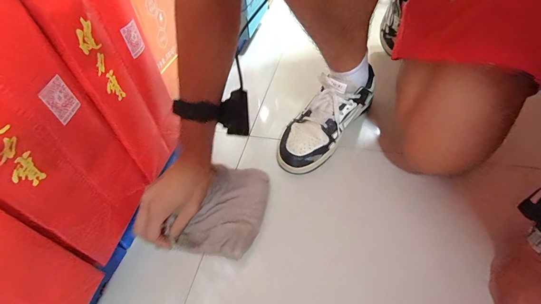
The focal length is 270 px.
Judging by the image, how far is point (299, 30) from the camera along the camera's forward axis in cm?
73.2

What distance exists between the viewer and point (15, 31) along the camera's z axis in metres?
0.24

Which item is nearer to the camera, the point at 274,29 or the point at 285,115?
the point at 285,115

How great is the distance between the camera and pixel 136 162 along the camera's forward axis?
397 mm

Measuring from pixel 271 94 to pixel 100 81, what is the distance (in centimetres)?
43.7

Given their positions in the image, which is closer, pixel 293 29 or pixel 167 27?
pixel 167 27

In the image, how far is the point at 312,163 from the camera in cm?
49.8

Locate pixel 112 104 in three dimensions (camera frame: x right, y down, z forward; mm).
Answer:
(-201, -61, 344)

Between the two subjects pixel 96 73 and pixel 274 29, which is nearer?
pixel 96 73

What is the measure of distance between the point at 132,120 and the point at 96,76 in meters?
0.08

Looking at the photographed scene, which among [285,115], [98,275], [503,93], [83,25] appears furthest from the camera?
[285,115]

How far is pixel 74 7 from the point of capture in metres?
0.27

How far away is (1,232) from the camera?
294 mm

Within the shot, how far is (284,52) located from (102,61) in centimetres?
53.1

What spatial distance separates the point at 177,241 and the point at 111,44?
286 mm

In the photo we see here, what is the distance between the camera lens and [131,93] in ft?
1.21

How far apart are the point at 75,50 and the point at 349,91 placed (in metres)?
0.41

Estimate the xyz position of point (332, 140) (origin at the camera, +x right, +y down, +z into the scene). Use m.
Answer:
(0.118, -0.022, 0.513)

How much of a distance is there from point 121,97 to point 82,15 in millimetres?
98

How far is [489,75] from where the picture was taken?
41.1cm

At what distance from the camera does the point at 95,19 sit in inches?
11.71

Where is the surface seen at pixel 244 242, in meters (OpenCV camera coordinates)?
(-0.039, 0.134, 0.403)

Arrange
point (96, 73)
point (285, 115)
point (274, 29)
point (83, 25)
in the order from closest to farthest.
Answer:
point (83, 25) < point (96, 73) < point (285, 115) < point (274, 29)
